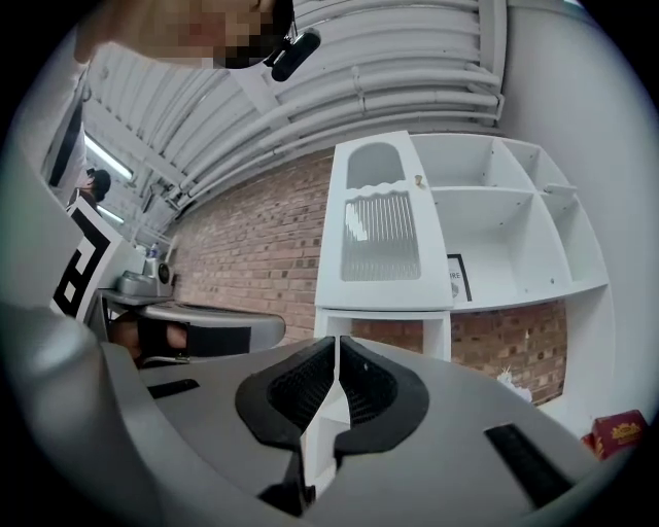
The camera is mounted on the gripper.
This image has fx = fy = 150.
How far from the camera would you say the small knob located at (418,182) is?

Somewhere near 368 millimetres.

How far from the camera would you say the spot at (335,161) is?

Somewhere near 526 millimetres.

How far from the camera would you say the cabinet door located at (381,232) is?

Somewhere near 372 millimetres.

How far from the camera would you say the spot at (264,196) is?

Somewhere near 1173 millimetres.

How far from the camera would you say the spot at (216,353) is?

Somewhere near 86 millimetres.

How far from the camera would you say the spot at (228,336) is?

Somewhere near 94 millimetres.

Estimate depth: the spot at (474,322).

455 millimetres from the camera.

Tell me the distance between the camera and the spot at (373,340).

567 millimetres, roughly.

